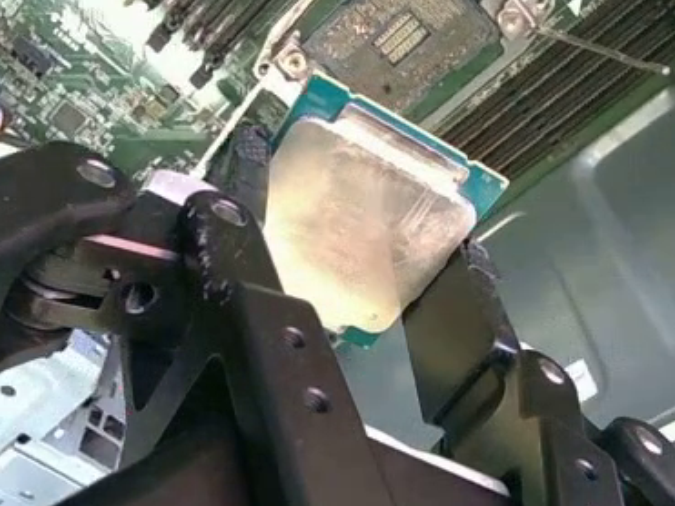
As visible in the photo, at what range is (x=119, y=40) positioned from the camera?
0.282 m

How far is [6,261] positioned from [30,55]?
233mm

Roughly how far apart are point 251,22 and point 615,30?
0.456 ft

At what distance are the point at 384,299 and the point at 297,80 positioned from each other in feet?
0.506

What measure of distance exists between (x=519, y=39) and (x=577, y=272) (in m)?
0.092

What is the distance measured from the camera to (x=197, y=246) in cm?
10.2

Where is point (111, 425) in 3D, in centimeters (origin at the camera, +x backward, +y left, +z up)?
(-33.1, 10.5, -8.0)

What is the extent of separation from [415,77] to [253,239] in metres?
0.197

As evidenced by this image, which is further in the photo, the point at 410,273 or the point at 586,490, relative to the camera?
the point at 410,273

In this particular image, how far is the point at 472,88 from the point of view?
29.4 centimetres

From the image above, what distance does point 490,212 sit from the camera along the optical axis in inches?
13.01

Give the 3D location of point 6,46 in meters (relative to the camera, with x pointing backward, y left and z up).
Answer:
(-0.281, 0.132, 0.082)

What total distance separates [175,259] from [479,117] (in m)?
0.219

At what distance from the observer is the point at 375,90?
291 mm

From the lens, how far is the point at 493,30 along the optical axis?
0.280 metres

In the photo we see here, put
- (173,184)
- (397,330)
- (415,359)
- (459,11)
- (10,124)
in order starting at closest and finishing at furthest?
(173,184) < (415,359) < (459,11) < (10,124) < (397,330)

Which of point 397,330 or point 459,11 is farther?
point 397,330

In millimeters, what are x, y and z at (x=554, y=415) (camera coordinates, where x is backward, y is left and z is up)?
(-107, -32, -24)

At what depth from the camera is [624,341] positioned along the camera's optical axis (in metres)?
0.237

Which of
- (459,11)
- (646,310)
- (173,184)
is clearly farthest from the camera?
(459,11)

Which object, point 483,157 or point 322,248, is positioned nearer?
point 322,248

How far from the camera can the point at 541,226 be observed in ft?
0.997

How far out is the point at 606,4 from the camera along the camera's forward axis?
0.277m
